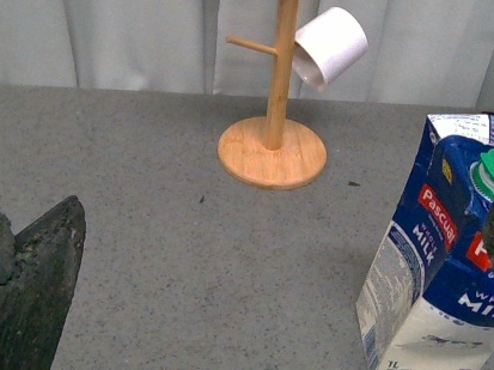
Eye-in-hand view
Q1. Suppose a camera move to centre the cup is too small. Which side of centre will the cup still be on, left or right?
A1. Right

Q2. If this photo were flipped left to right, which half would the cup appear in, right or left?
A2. Left

